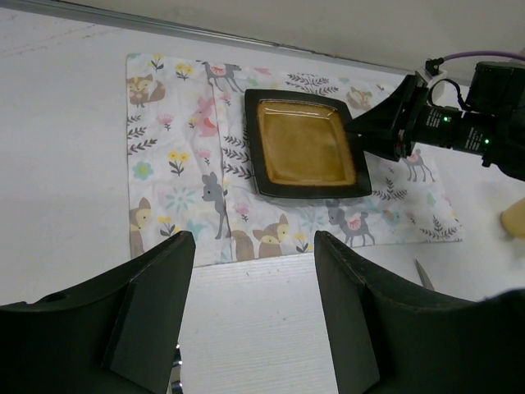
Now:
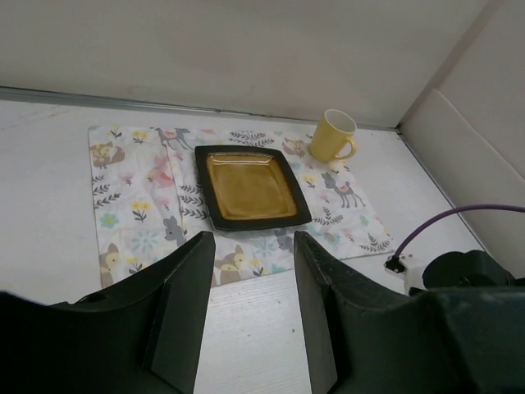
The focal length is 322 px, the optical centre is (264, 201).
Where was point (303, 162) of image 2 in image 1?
hidden
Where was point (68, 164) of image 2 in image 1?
[102, 98]
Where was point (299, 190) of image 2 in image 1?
[361, 153]
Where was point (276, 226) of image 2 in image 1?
[329, 196]
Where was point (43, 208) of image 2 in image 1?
[73, 149]
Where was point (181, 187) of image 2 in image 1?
[226, 138]
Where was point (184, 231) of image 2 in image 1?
[225, 192]
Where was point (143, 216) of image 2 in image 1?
[180, 169]
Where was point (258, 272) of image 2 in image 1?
[302, 249]
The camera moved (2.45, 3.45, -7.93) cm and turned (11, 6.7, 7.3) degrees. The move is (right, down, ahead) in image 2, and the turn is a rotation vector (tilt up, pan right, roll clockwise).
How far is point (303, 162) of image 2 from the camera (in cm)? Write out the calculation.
In image 1: hidden, so can't triangulate
Estimated depth ≈ 73.4 cm
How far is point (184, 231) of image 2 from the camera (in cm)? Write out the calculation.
In image 1: (225, 192)
Lens distortion: small
Without the rotation = (225, 192) rotated by (-11, -6.7, -7.3) degrees = (188, 262)
Parallax in y = 262 - 231 = 31 px
Pixels from centre = 262 - 201 = 61 px
Depth = (focal length × move down - pixels from centre × move ahead) / parallax = (322 × 3.45 - 61 × (-7.93)) / 31 = (1110.9 - (-483.73)) / 31 = 1594.63 / 31 = 51.4 cm
